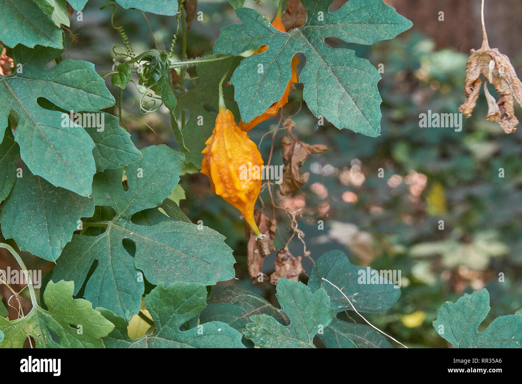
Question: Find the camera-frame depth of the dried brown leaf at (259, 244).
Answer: 42.9 cm

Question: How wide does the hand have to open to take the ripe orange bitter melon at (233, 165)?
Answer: 3.2 cm

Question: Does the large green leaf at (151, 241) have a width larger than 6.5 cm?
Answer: yes

